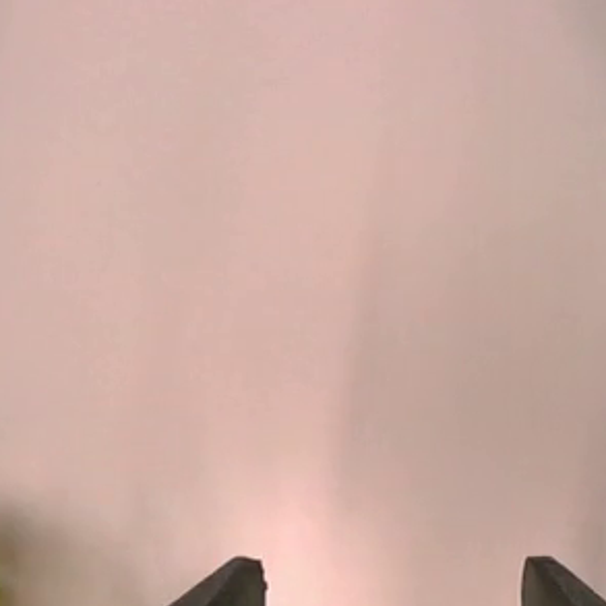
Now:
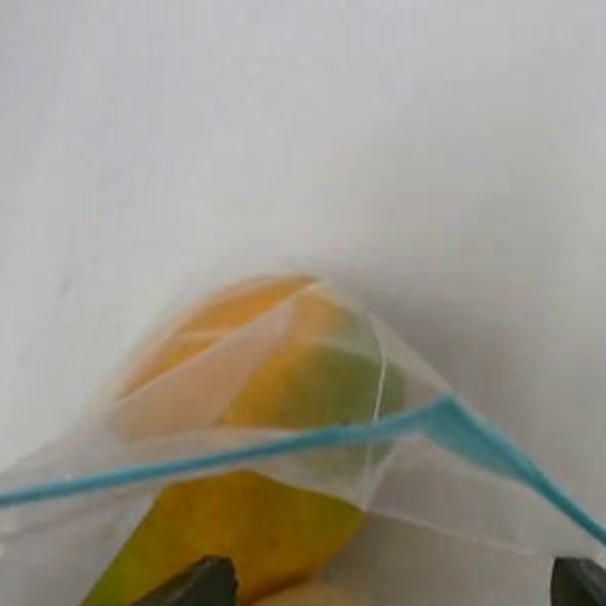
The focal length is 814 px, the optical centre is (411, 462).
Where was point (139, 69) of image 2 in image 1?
[3, 355]
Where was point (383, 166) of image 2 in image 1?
[145, 435]
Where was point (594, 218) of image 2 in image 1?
[262, 478]
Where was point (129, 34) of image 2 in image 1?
out of view
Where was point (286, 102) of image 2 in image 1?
[89, 386]
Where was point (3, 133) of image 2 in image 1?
out of view
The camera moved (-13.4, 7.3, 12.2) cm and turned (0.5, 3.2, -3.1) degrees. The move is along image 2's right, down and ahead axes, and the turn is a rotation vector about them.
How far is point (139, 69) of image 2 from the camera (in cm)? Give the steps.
In image 1: (3, 355)
Lens distortion: small
Corrected for the turn = (3, 355) rotated by (-0.5, -3.2, 3.1) degrees = (-49, 335)
Parallax in y = 335 - 69 = 266 px
Pixels from centre = 335 - 462 = -127 px
Depth = (focal length * move down - pixels from centre * move ahead) / parallax = (814 * 7.3 - (-127) * 12.2) / 266 = (5942.2 - (-1549.4)) / 266 = 7491.6 / 266 = 28.2 cm
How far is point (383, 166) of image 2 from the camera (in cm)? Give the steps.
In image 1: (145, 435)
Lens distortion: small
Corrected for the turn = (145, 435) rotated by (-0.5, -3.2, 3.1) degrees = (96, 426)
Parallax in x = 96 - 383 = -287 px
Pixels from centre = 96 - 411 = -315 px
Depth = (focal length * move right - pixels from centre * move ahead) / parallax = (814 * (-13.4) - (-315) * 12.2) / (-287) = (-10907.6 - (-3843)) / (-287) = -7064.6 / (-287) = 24.6 cm
